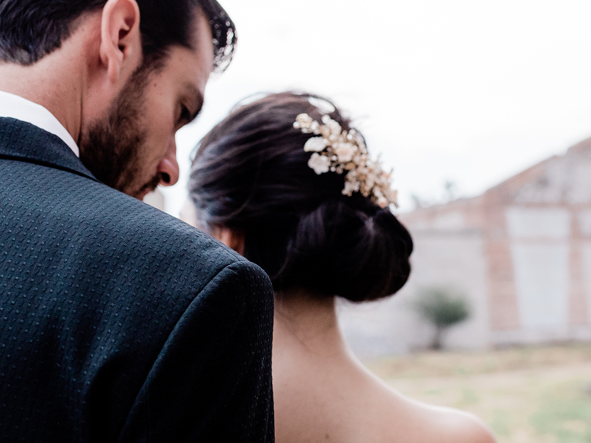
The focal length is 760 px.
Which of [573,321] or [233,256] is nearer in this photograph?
[233,256]

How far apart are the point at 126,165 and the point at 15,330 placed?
0.91 ft

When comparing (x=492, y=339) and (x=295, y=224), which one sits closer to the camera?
(x=295, y=224)

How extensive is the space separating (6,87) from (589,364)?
8893 millimetres

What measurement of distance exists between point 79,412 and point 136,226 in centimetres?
13

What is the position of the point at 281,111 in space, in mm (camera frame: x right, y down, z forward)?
(-20, -167, 1160)

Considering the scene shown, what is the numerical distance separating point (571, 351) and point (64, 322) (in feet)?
32.6

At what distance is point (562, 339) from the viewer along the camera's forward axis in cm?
1037

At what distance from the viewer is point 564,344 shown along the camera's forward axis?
33.8 ft

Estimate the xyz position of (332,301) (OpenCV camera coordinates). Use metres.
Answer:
(0.06, 0.12, 1.13)

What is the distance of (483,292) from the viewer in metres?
9.97

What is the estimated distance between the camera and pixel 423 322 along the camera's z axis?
939 centimetres

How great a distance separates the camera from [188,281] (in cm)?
54

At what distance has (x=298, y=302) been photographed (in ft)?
3.64

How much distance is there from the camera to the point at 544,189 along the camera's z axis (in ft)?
35.8

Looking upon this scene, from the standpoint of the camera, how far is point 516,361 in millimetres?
8848

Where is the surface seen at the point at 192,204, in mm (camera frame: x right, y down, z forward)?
(-154, -27, 1183)

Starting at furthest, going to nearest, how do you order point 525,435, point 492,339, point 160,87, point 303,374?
point 492,339
point 525,435
point 303,374
point 160,87

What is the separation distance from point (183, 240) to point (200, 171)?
1.98 ft

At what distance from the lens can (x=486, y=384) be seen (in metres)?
7.08

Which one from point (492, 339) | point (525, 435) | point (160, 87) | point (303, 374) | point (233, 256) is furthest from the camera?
point (492, 339)

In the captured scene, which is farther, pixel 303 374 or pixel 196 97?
pixel 303 374

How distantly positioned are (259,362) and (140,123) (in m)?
0.32
